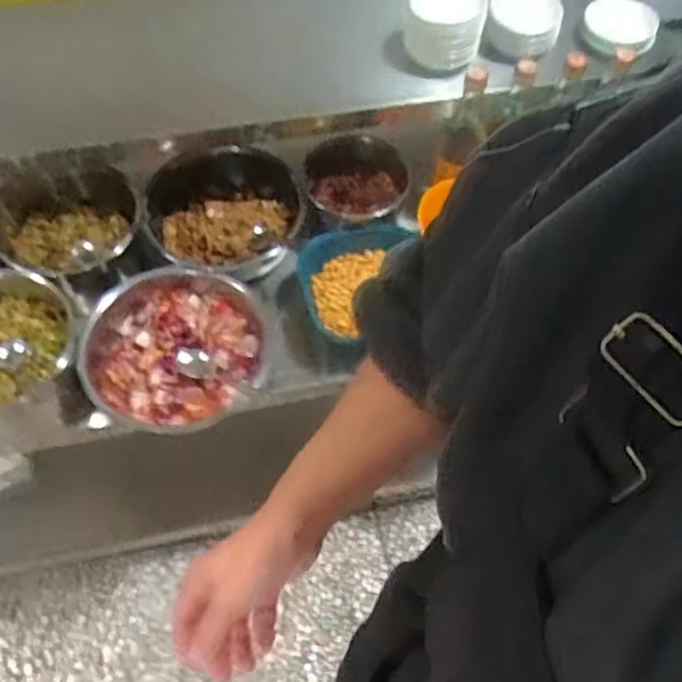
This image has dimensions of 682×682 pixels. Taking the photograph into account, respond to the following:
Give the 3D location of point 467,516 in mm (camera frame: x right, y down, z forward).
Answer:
(58, 81, 335)

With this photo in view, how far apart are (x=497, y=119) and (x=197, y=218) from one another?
1.530 ft

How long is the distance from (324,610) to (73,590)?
0.496 metres

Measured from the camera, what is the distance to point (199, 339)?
1000mm

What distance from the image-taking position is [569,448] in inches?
10.08

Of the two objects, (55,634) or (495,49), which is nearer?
(495,49)

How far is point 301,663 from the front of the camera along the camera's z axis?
1363mm

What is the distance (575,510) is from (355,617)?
1.262 meters

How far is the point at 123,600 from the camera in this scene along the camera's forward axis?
4.589 ft

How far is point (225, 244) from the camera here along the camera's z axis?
1054mm

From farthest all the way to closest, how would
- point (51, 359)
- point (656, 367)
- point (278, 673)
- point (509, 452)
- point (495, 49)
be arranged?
point (278, 673) → point (495, 49) → point (51, 359) → point (509, 452) → point (656, 367)

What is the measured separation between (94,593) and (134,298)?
73.2 centimetres

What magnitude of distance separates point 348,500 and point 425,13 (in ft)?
2.718

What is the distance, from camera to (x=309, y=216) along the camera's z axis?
106.1 cm

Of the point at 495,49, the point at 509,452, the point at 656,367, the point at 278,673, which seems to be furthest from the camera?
the point at 278,673

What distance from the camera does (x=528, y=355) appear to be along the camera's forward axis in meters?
0.269

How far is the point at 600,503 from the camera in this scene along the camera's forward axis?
0.803ft

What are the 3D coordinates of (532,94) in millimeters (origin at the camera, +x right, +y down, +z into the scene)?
(274, -354, 1044)

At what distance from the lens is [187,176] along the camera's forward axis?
44.80 inches

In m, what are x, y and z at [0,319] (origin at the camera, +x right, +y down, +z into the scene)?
(-0.441, -0.027, 0.942)

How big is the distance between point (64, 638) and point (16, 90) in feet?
3.620

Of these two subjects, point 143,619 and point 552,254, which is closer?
point 552,254

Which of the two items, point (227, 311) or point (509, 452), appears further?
point (227, 311)
